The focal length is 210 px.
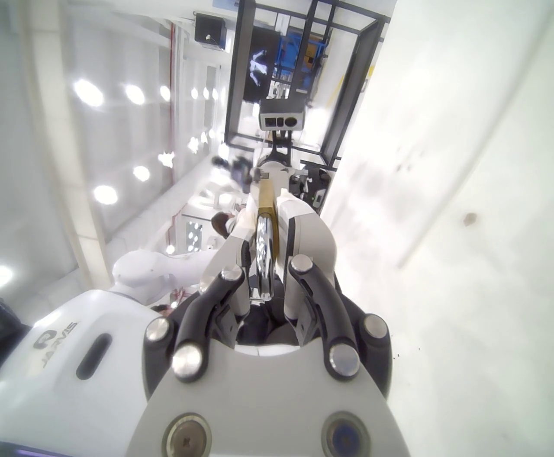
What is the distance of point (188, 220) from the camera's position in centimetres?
586.7

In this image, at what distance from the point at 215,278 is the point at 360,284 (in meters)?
0.344

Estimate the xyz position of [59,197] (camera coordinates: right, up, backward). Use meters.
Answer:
(-3.704, 0.373, -3.340)

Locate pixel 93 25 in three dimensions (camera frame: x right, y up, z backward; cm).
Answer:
(-298.2, 317.3, -300.7)

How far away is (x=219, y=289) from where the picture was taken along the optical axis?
0.079 m

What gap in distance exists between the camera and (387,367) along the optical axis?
2.50 inches

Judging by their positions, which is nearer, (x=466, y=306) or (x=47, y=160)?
(x=466, y=306)

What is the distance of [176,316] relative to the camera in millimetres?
79

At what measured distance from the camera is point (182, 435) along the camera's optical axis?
4.5cm

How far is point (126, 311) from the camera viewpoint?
368 millimetres

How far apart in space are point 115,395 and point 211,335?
356 millimetres

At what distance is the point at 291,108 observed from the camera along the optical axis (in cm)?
28.2

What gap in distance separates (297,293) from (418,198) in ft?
0.860

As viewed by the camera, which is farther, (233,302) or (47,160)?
(47,160)

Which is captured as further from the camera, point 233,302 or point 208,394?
point 233,302

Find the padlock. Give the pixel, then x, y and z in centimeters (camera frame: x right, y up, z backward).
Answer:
(265, 203), at (-0.5, 0.9, -11.5)

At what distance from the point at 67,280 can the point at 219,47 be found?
5.281m

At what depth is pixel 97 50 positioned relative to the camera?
319.3 centimetres
